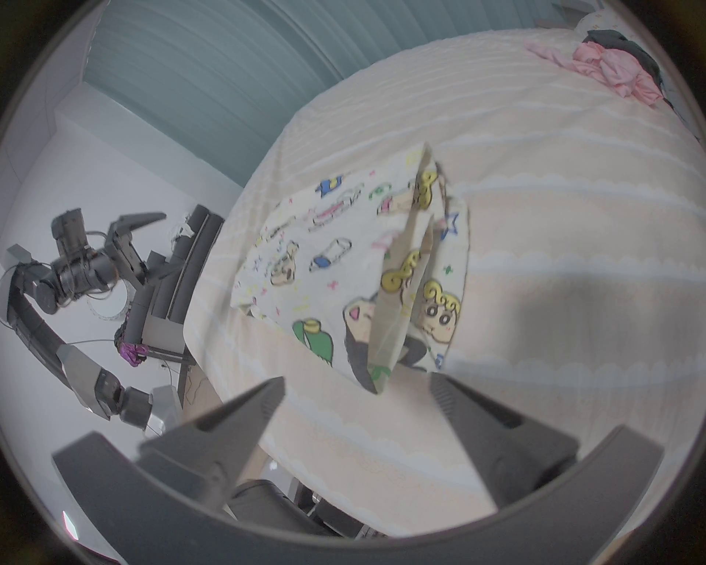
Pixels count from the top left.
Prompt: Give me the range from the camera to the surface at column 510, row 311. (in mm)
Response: 104

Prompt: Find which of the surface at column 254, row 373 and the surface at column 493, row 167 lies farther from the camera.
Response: surface at column 254, row 373

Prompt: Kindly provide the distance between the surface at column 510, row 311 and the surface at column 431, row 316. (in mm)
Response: 55

